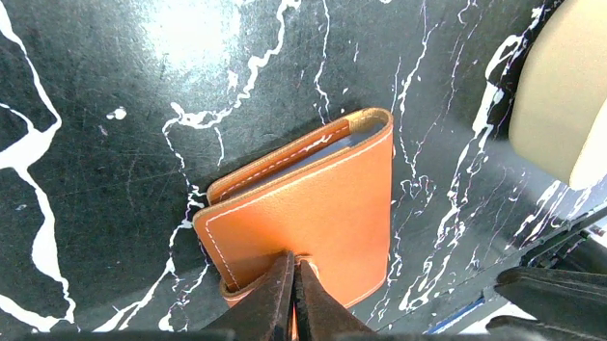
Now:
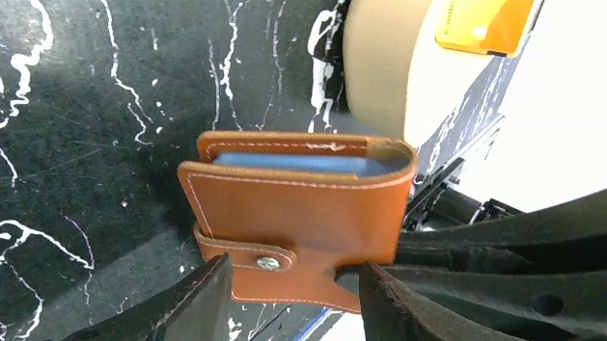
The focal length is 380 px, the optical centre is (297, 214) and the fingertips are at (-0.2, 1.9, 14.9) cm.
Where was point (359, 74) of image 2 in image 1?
[532, 104]
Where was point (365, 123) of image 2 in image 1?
[523, 155]
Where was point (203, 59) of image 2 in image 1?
[390, 73]
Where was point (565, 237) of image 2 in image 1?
out of view
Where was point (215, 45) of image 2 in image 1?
[404, 62]
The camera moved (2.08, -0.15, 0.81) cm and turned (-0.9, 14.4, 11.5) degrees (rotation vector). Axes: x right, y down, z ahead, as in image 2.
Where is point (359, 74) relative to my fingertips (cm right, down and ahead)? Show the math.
Match in image 1: (532, 104)
Lens distortion: small, but the point shifts too little to triangulate reliably
Depth by eye ~ 18.8 cm
Right of the camera = (x - centre x) * depth / focal length = (359 - 297) * 18.8 / 380 = 3.1 cm
Down from the camera = (y - centre y) * depth / focal length = (74 - 214) * 18.8 / 380 = -6.9 cm
Offset = (right, down, depth) - fingertips = (3.1, -6.9, 18.8) - (-0.2, 1.9, 14.9) = (3.3, -8.8, 3.9) cm
Between the fingers? no
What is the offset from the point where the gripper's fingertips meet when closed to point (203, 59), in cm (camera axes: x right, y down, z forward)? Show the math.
Match in image 1: (390, 73)
Lens distortion: small
Corrected for the turn = (390, 73) rotated by (0.9, -14.4, -11.5) degrees = (264, 63)
Parallax in x = 264 - 203 = 61 px
Pixels from centre = 264 - 297 = -33 px
Depth = (focal length * move right - pixels from centre * move ahead) / parallax = (380 * 2.08 - (-33) * 0.81) / 61 = (790.4 - (-26.73)) / 61 = 817.13 / 61 = 13.4 cm
Right of the camera = (x - centre x) * depth / focal length = (203 - 297) * 13.4 / 380 = -3.3 cm
Down from the camera = (y - centre y) * depth / focal length = (59 - 214) * 13.4 / 380 = -5.5 cm
Offset = (right, down, depth) - fingertips = (-3.3, -5.5, 13.4) - (-0.2, 1.9, 14.9) = (-3.1, -7.4, -1.5) cm
Between the fingers? no
